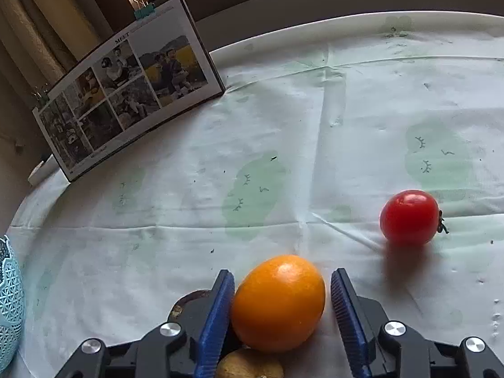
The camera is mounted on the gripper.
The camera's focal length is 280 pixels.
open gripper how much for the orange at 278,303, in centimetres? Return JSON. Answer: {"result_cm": 3.5}
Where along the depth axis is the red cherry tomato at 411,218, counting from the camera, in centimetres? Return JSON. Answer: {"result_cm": 11.3}
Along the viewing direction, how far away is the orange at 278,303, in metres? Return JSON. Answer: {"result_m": 0.099}
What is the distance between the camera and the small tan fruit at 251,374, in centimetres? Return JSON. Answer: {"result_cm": 9.5}
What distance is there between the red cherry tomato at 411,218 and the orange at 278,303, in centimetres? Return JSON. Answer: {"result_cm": 6.7}
